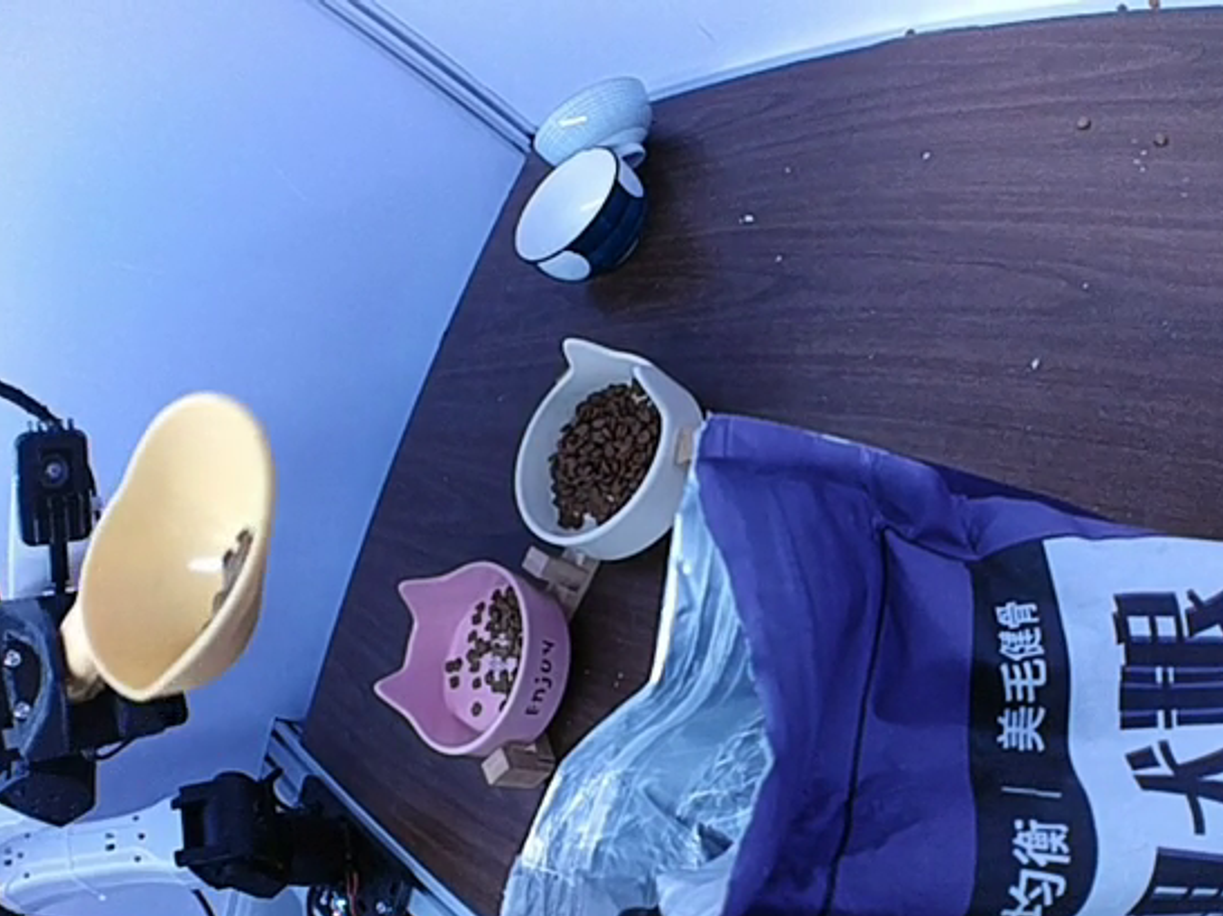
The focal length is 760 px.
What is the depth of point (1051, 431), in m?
0.335
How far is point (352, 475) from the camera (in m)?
0.757
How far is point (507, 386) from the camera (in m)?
0.637
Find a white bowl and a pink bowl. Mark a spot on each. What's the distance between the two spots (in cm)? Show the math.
White bowl: at (610, 113), depth ≈ 56.9 cm
Pink bowl: at (440, 603), depth ≈ 51.7 cm
Gap in the image plane ≈ 41.6 cm
Depth gap = 56.9 − 51.7 = 5.2 cm
Total distance = √(gap in the image plane² + depth gap²) = √(41.6² + 5.2²) = 41.9 cm
